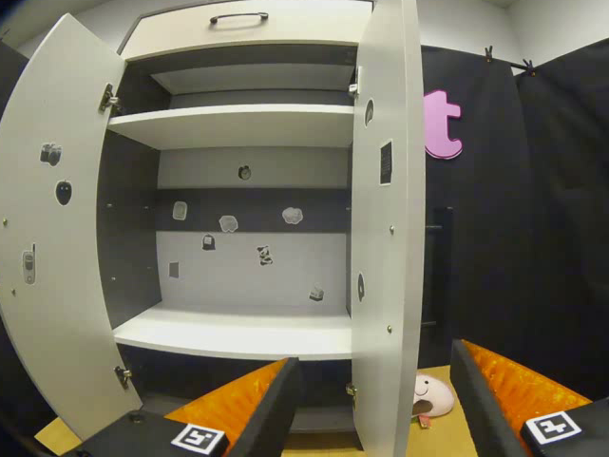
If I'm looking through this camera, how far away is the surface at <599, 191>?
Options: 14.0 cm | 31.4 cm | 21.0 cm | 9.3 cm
31.4 cm
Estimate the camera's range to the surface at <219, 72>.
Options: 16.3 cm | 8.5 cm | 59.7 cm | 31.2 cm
31.2 cm
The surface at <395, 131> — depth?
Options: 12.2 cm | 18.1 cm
12.2 cm
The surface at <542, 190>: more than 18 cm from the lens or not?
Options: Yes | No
Yes
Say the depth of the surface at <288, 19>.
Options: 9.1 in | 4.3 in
9.1 in
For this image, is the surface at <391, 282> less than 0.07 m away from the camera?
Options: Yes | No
No
